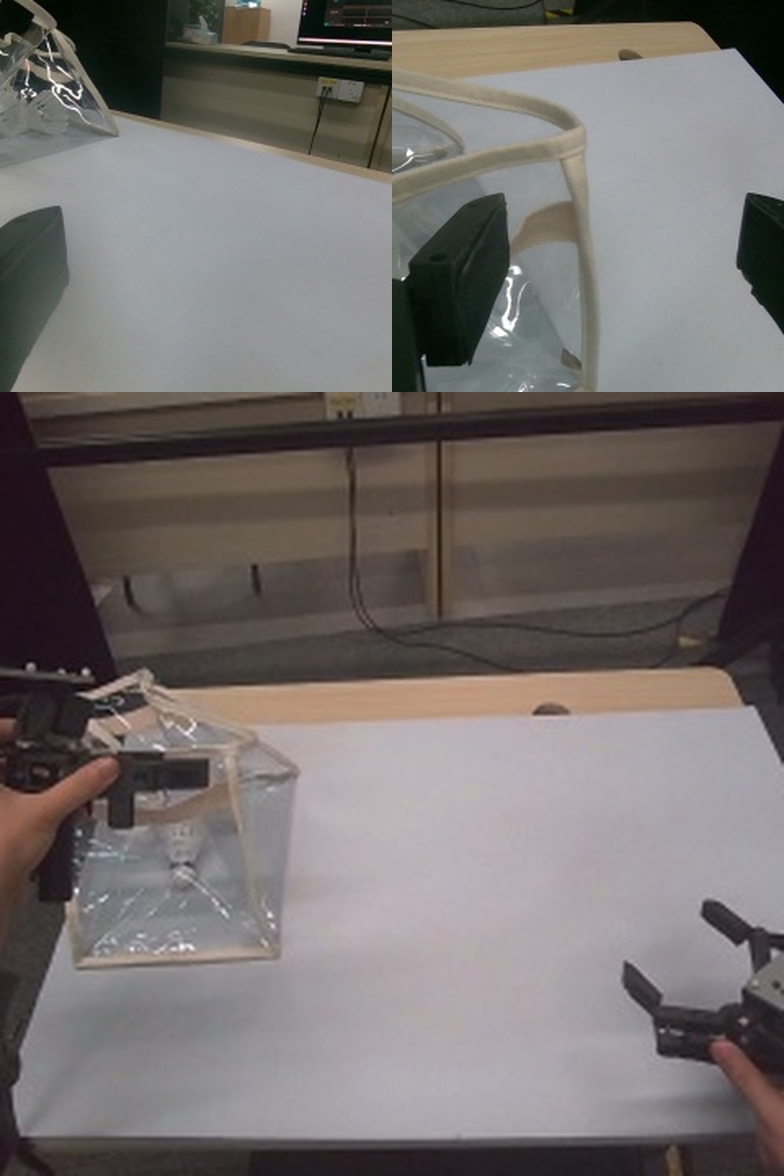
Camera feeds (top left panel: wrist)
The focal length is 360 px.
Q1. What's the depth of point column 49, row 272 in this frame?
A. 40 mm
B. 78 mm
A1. B

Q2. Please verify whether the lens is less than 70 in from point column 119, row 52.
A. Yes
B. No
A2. A

